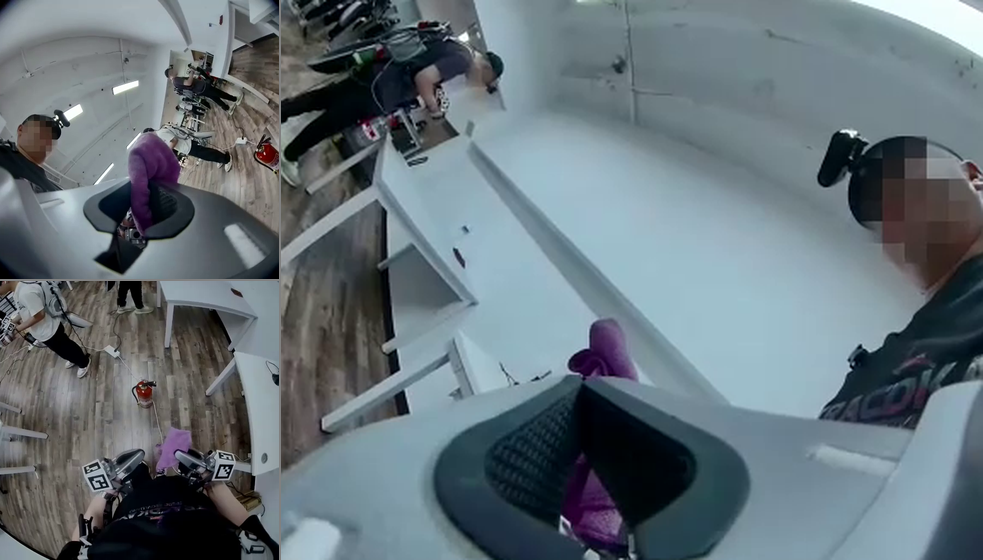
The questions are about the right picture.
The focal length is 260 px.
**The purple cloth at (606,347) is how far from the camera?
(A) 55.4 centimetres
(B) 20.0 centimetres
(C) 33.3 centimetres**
(B) 20.0 centimetres

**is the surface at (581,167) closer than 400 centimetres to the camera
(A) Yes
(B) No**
(A) Yes

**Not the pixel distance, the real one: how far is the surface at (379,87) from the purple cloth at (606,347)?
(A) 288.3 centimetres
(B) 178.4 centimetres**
(B) 178.4 centimetres

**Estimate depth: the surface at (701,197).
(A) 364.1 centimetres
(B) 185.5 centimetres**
(B) 185.5 centimetres

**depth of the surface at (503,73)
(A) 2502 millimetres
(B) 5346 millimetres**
(A) 2502 millimetres

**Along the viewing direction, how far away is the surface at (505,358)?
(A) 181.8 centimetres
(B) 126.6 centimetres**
(B) 126.6 centimetres

